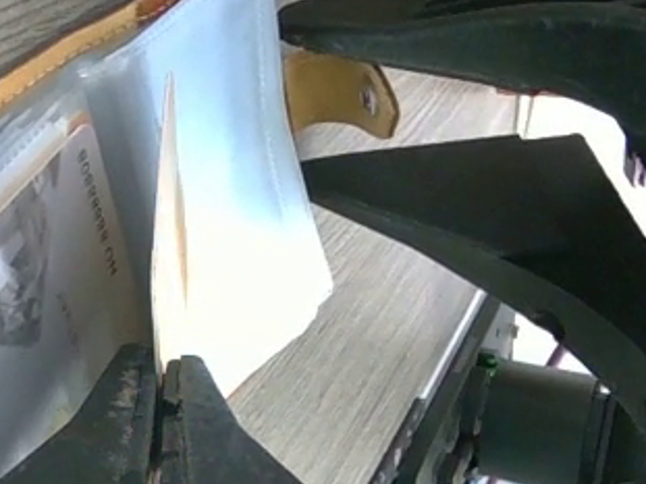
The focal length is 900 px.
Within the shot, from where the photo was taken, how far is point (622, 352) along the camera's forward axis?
196 millimetres

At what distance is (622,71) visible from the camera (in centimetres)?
16.7

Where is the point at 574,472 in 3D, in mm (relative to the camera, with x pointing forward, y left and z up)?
(455, -118, -111)

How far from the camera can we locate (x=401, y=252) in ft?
1.211

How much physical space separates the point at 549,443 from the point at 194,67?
0.340 metres

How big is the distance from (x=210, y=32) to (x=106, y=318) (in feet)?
0.210

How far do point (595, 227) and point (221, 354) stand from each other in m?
0.091

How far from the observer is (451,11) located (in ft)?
0.663

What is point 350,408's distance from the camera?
0.335 meters

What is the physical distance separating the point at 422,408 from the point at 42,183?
32.8 centimetres

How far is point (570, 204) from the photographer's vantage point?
227 mm

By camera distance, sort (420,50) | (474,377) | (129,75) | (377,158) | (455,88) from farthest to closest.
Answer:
(474,377) > (455,88) > (377,158) > (420,50) > (129,75)

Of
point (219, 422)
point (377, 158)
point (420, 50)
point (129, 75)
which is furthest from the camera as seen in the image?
point (377, 158)

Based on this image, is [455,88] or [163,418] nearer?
[163,418]

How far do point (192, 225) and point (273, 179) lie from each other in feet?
0.120

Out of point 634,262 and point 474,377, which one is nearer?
point 634,262

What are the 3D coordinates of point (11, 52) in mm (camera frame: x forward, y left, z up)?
(142, 51, 31)

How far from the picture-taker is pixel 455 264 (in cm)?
22.6

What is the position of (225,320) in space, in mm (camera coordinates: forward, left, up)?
(201, 22, -18)

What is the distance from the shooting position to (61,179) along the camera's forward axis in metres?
0.137

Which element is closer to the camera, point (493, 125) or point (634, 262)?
point (634, 262)

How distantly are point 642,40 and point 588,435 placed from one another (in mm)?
329

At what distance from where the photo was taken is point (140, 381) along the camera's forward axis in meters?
0.120
